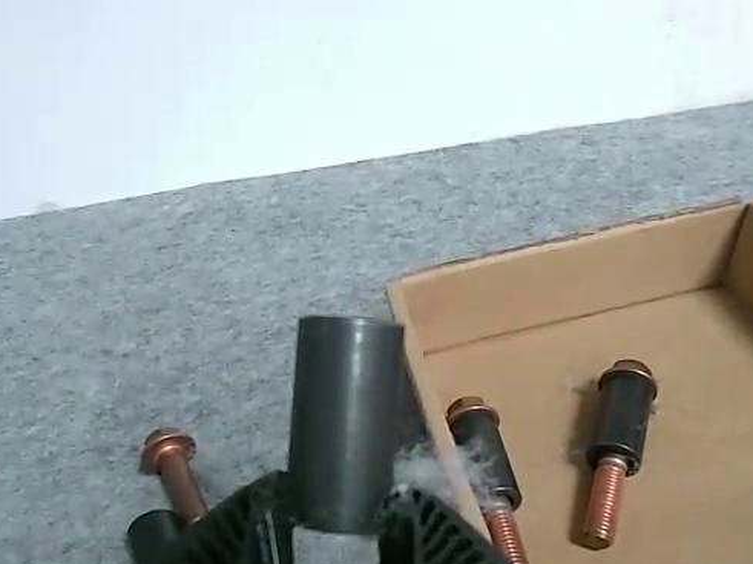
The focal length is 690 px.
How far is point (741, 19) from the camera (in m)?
0.405
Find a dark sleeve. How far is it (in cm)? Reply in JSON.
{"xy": [345, 417], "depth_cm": 12.6}
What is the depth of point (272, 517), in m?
0.117
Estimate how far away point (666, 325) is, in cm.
28.8
